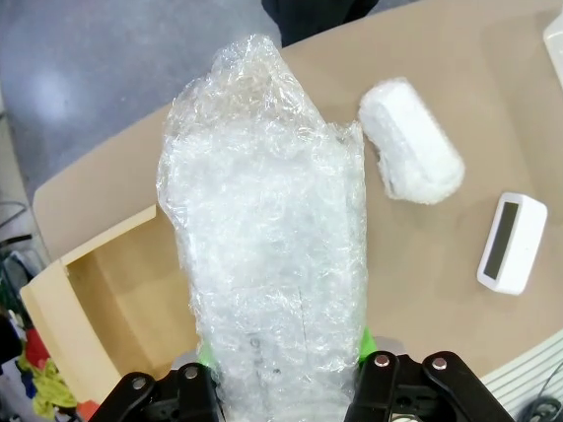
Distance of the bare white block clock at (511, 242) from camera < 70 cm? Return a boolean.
true
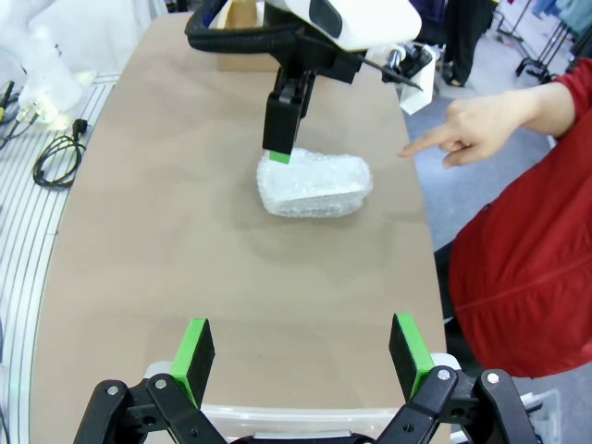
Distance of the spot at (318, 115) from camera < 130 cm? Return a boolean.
true
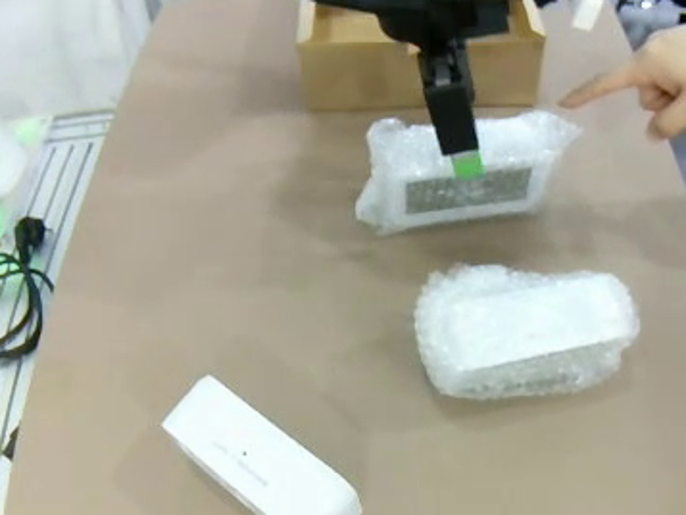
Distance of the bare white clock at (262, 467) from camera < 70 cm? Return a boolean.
true
